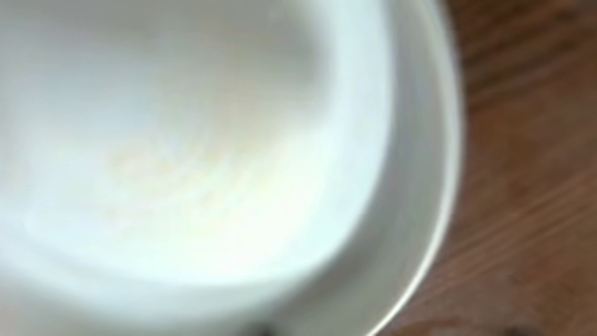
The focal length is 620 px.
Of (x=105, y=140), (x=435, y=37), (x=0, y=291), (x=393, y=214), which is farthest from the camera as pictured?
(x=0, y=291)

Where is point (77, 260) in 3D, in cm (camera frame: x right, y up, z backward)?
(-6.9, -2.9, -21.1)

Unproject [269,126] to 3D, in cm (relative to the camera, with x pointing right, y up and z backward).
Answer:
(-0.7, 1.1, -16.1)

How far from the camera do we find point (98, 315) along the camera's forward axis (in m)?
0.214

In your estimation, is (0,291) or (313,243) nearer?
(313,243)

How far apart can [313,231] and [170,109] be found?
0.050 metres

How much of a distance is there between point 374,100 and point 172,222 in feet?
0.254

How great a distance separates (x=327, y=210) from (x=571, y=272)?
2.66 inches

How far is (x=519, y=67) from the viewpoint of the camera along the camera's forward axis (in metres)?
0.137

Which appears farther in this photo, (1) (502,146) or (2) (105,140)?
(2) (105,140)

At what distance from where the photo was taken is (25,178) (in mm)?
198

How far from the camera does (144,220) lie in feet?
0.637

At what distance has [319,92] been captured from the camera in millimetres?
151

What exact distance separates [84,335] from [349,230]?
0.102 m

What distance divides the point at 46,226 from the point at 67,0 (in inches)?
3.07

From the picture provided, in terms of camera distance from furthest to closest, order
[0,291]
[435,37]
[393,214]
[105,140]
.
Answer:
[0,291], [105,140], [393,214], [435,37]

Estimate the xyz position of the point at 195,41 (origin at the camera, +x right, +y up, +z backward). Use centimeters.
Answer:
(-2.5, 3.1, -15.6)

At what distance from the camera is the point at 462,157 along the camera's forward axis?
0.504ft

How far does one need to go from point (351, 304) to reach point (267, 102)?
0.204ft

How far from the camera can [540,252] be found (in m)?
0.160

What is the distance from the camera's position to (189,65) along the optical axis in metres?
0.160

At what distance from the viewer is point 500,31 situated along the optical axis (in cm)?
13.4

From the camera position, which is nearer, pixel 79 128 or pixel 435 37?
pixel 435 37
